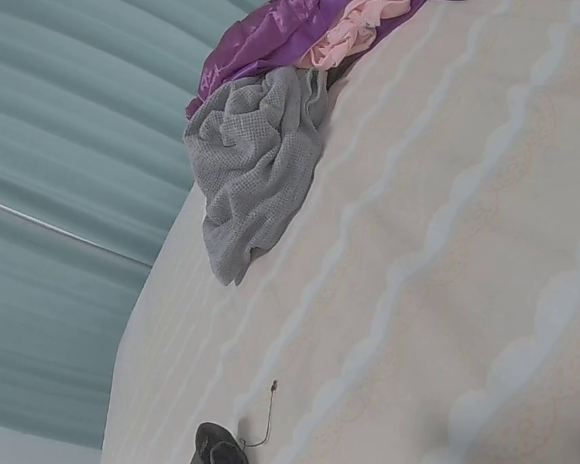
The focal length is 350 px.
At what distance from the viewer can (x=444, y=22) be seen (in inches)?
10.88

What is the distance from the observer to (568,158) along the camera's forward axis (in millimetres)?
125

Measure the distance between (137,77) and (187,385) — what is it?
1369 mm

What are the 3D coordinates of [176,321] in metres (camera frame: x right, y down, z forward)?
(-0.203, 0.150, 0.595)

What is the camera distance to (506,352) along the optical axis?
110mm

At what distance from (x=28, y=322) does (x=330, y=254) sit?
2076mm

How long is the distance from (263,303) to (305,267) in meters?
0.063

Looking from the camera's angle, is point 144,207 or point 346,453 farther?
point 144,207

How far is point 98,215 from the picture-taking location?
1.553 metres

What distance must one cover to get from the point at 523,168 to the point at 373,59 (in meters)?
0.276

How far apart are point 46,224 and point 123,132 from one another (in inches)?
22.04

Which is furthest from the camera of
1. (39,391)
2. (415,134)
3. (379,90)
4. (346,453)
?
(39,391)

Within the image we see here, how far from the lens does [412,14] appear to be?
1.123ft

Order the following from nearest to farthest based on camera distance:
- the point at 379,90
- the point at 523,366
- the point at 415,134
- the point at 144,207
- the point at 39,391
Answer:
1. the point at 523,366
2. the point at 415,134
3. the point at 379,90
4. the point at 144,207
5. the point at 39,391

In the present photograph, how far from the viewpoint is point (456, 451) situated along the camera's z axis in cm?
10.5

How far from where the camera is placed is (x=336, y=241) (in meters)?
0.250

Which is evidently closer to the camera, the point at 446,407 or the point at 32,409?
the point at 446,407

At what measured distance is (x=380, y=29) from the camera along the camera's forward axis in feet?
1.246

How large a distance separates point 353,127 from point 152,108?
1.353m

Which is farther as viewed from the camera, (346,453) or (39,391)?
(39,391)

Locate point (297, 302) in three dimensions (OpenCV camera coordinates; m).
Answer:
(0.005, 0.052, 0.259)

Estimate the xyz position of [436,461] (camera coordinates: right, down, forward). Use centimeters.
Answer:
(5.7, 8.8, 11.0)

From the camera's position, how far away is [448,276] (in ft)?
0.499
